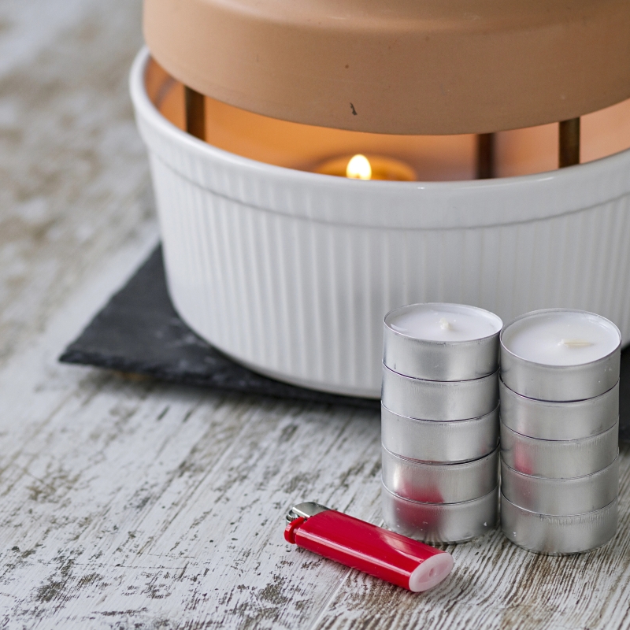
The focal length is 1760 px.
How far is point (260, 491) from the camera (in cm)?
62.2
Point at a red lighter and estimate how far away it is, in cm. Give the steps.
Position in the image: (367, 547)
Edge pixels: (287, 519), (446, 576)
Span in the image = sqrt((446 - 287)**2 + (576 - 519)**2) = 169 px
True span ~ 5.5 cm
Depth = focal length * true span / span in the image = 1760 * 5.5 / 169 = 57.3 cm
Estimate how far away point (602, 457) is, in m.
0.564
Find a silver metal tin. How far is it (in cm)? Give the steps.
Position in the image: (557, 374)
Edge pixels: (501, 361), (618, 378)
Span in the image = sqrt((618 - 501)**2 + (378 - 361)**2) = 118 px
True span ~ 3.7 cm
Depth = focal length * true span / span in the image = 1760 * 3.7 / 118 = 55.2 cm
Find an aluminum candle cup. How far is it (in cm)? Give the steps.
Position in the image: (560, 355)
Edge pixels: (500, 357), (619, 353)
Span in the image = sqrt((619 - 500)**2 + (357 - 353)**2) = 119 px
True span ~ 3.8 cm
Depth = focal length * true span / span in the image = 1760 * 3.8 / 119 = 56.2 cm
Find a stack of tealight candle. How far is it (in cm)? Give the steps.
Position in the image: (559, 430)
Edge pixels: (559, 553), (561, 309)
Span in the image = sqrt((561 - 559)**2 + (553 - 309)**2) = 244 px
True span ~ 7.8 cm
Depth = focal length * true span / span in the image = 1760 * 7.8 / 244 = 56.3 cm
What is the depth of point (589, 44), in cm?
58.9
